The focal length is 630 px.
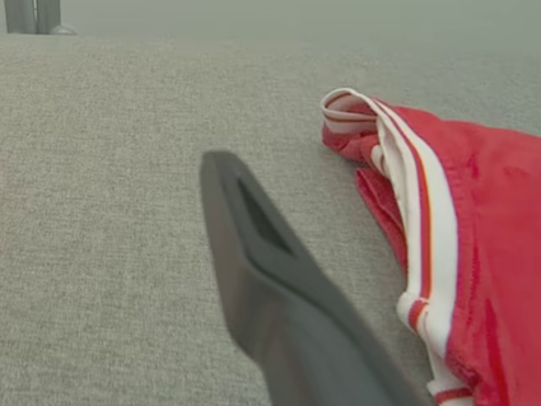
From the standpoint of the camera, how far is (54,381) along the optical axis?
0.22m

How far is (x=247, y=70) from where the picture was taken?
1.401 ft

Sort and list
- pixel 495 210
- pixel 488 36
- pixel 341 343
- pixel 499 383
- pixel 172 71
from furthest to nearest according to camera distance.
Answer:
pixel 488 36 > pixel 172 71 > pixel 495 210 > pixel 499 383 > pixel 341 343

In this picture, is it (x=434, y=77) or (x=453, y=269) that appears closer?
(x=453, y=269)

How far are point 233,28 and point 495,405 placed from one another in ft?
2.05

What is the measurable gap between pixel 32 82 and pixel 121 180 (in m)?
0.12

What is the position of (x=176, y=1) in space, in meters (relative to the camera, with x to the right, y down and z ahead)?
(-0.106, -0.244, 0.759)

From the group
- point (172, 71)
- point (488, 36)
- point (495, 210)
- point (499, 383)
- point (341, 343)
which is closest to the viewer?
point (341, 343)

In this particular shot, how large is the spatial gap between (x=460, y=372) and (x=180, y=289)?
0.314 feet

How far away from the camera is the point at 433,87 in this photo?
1.454 ft

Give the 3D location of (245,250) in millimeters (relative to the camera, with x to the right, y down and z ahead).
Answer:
(-3, 6, 90)

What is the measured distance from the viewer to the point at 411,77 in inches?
17.86

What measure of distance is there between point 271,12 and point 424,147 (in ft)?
1.74

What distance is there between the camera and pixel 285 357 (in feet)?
0.27

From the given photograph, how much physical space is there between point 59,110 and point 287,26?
500mm

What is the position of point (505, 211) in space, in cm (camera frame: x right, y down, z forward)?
(8.8, 0.2, 29.2)

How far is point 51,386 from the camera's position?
0.21 metres

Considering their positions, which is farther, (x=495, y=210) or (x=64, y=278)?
(x=495, y=210)

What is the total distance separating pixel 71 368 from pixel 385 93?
0.28 metres

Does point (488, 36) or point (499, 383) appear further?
point (488, 36)

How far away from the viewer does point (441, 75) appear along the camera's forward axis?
46.6cm

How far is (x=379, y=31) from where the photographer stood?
0.81 m

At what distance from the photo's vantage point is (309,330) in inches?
3.22
